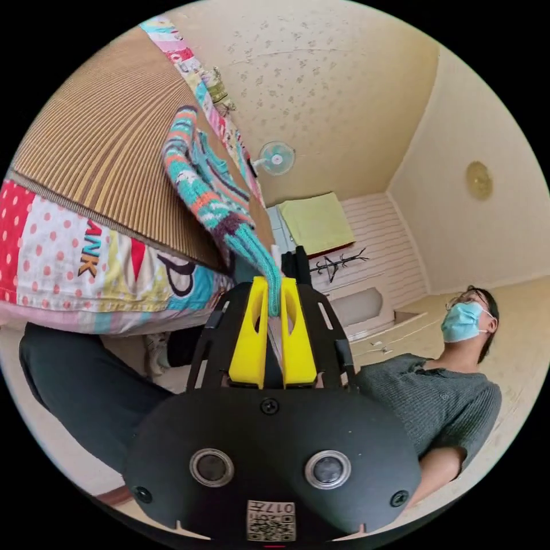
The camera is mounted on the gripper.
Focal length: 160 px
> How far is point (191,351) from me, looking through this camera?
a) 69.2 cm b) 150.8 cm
a) 69.2 cm
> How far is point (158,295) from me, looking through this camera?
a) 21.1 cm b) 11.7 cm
a) 21.1 cm
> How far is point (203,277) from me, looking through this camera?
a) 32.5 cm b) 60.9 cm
a) 32.5 cm
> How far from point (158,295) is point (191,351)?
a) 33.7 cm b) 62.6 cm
b) 62.6 cm
